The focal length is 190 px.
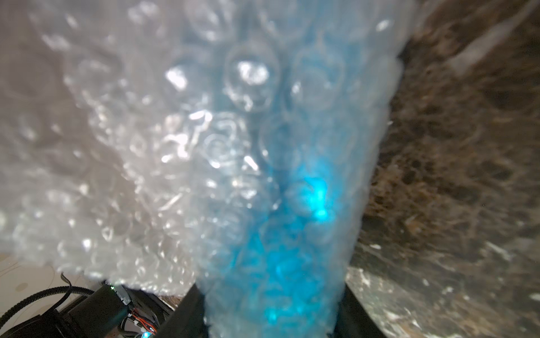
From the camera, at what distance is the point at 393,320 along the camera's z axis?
99 millimetres

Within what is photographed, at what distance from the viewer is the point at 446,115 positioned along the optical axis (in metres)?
0.063

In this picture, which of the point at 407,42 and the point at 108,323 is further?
the point at 108,323

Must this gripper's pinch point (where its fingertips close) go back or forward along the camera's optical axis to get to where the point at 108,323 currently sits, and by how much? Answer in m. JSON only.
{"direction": "forward", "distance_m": 0.199}

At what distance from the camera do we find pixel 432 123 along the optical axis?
0.214 feet

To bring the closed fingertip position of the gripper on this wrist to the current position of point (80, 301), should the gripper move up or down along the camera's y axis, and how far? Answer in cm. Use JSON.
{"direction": "down", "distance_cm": 15.6}

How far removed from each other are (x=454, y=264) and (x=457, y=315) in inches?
1.00

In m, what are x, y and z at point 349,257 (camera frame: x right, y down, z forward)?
(0.041, 0.042, 0.096)

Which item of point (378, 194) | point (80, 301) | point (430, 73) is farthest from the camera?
point (80, 301)

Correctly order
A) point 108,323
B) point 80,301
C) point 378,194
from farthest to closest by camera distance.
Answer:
1. point 80,301
2. point 108,323
3. point 378,194

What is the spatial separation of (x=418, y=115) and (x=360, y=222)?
0.156ft

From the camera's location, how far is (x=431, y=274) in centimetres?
8.2

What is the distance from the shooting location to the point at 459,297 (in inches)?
3.13

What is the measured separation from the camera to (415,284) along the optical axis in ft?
0.284

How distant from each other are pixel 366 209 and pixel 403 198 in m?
0.015

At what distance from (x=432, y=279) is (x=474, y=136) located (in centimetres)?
5.9

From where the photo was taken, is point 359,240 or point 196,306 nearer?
point 196,306

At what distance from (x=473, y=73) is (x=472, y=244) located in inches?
2.26

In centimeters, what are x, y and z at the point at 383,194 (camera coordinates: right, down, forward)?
(4.9, 1.0, 8.0)

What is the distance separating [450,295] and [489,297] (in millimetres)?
12

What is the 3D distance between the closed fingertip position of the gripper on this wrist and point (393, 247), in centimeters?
5.9

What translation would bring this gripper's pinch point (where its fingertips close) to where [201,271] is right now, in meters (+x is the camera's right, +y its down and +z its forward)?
(-0.023, -0.019, -0.032)

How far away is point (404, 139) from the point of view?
7.1 centimetres

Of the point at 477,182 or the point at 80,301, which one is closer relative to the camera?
the point at 477,182

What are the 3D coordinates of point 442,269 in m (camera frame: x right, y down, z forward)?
(0.073, 0.040, 0.079)

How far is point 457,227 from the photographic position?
7.2 centimetres

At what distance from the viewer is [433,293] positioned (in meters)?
0.084
